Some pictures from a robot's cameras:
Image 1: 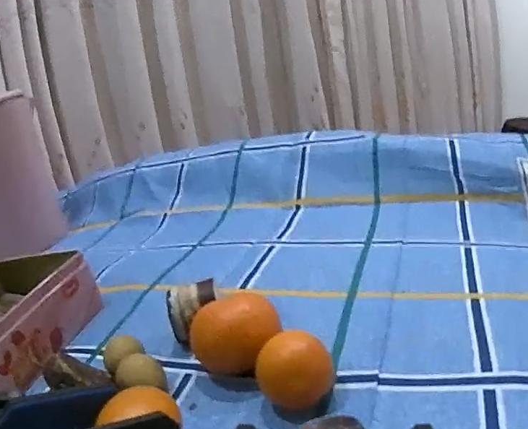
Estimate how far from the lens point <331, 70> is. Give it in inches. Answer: 61.5 inches
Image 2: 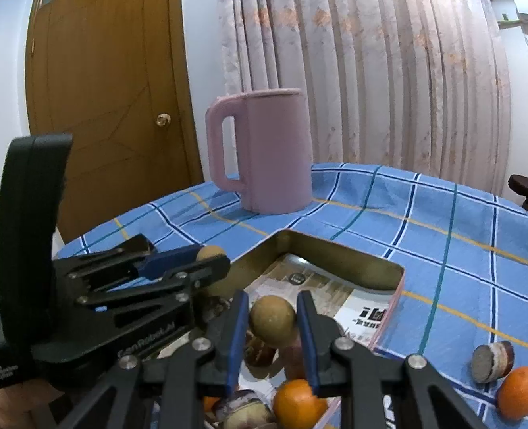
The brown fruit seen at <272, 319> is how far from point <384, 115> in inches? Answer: 50.2 inches
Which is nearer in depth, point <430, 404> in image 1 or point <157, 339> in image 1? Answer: Point <430, 404> in image 1
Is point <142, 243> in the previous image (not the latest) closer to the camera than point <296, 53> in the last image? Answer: Yes
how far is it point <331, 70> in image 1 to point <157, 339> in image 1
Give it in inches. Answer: 57.8 inches
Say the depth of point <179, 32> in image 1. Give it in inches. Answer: 50.8 inches
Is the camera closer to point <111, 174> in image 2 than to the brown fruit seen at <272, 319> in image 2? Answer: No
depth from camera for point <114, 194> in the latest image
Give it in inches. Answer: 37.0 inches
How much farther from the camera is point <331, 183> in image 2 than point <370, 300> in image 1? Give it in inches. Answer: 8.5 inches
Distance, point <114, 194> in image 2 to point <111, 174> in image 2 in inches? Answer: 3.5 inches
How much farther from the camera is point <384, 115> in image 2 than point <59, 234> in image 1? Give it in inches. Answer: 20.2 inches
